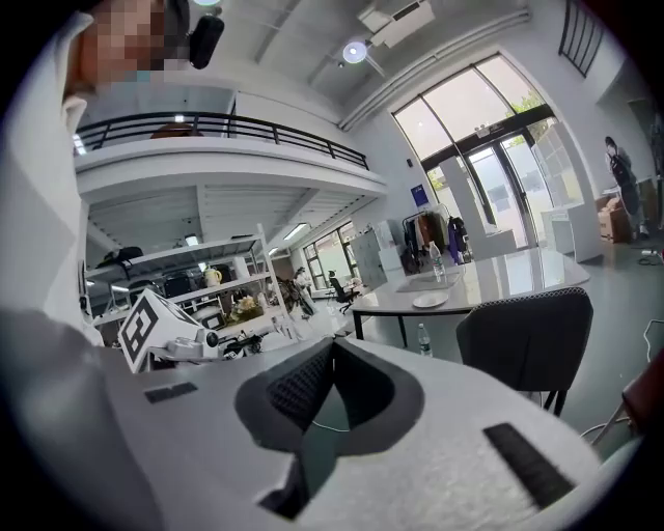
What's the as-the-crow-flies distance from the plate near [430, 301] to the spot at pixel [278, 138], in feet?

10.0 feet

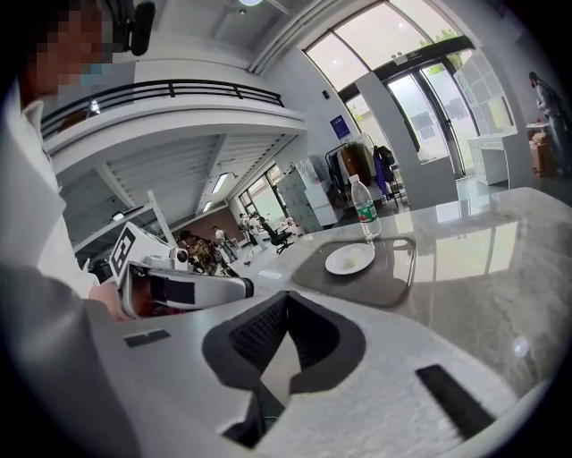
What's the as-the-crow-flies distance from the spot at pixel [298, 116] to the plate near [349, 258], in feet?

11.6 feet

